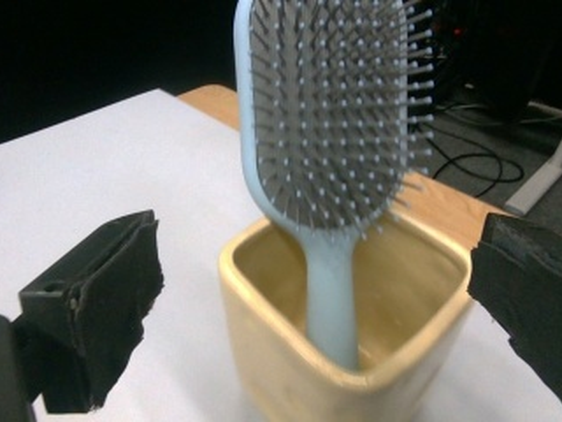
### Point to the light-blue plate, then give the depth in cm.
not found

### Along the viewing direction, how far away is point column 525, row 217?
approx. 128 centimeters

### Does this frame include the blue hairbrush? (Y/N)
Y

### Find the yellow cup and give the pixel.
column 341, row 401

